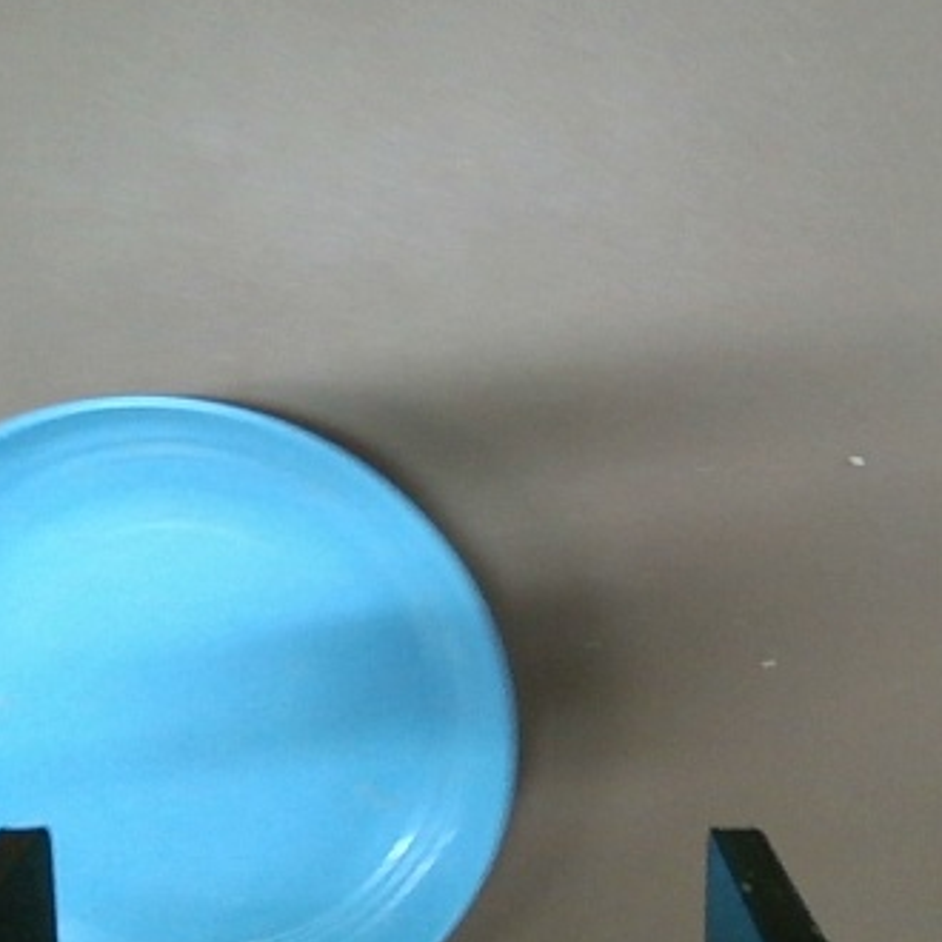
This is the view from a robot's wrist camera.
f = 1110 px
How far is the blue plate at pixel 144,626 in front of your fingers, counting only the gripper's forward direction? Around 16 centimeters
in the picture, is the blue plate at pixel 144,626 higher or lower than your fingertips Higher
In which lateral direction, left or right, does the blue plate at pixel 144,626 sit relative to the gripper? Left
